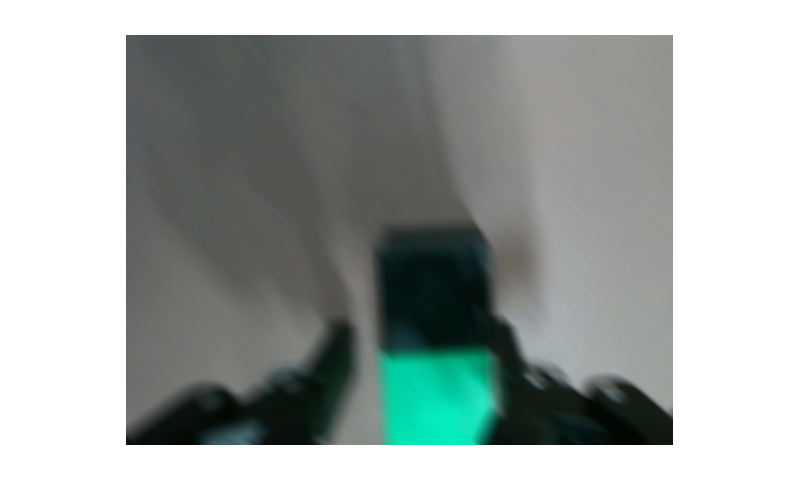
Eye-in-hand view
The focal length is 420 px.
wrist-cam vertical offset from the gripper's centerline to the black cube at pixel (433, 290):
up by 3 centimetres
